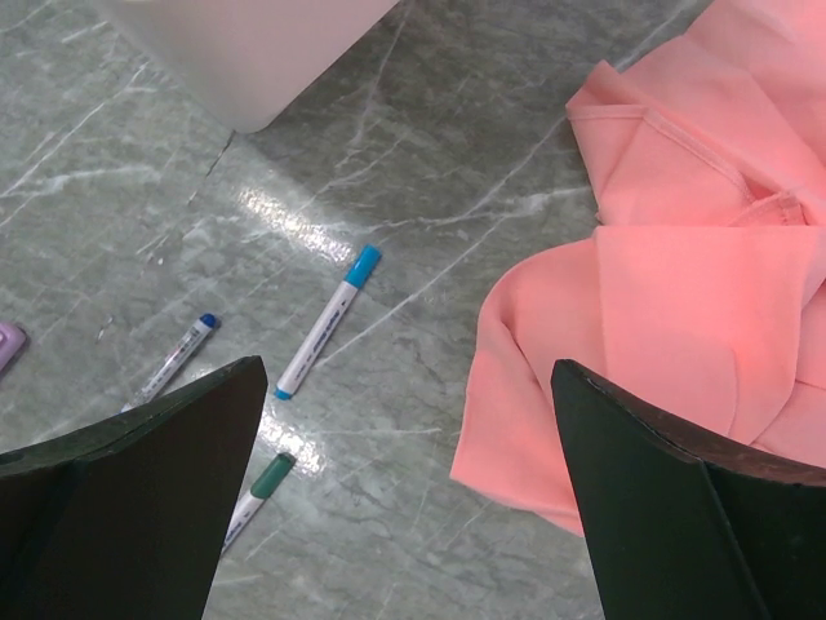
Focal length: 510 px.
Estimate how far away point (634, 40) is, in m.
0.364
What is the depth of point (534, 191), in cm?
35.5
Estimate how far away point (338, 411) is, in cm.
34.8
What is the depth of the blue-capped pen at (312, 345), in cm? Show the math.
True size ~ 12.3 cm
Endpoints: (279, 398), (374, 248)
Apparent size = sqrt((374 - 279)**2 + (398 - 248)**2) = 178 px
Depth = focal length * true size / apparent size = 510 * 12.3 / 178 = 35.2 cm
